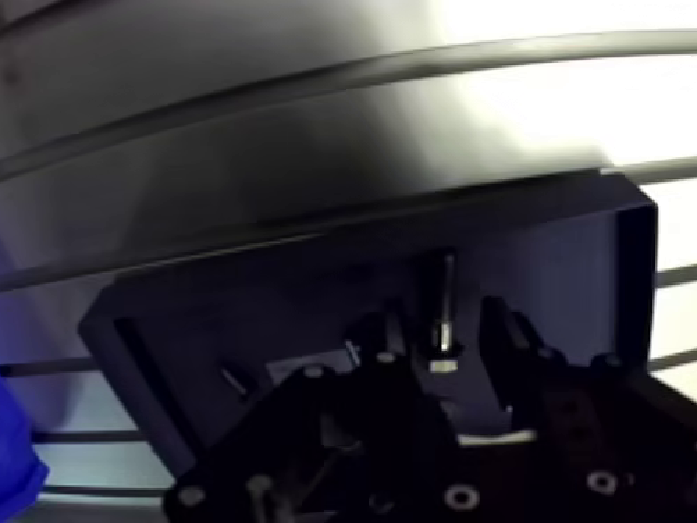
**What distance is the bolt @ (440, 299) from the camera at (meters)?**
0.188

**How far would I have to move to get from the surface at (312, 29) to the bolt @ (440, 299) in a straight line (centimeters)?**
10.2

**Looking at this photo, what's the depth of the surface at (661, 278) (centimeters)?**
20.4

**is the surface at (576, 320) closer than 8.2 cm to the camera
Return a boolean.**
false

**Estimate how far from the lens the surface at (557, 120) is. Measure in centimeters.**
17.1

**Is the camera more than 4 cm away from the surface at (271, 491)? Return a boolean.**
true

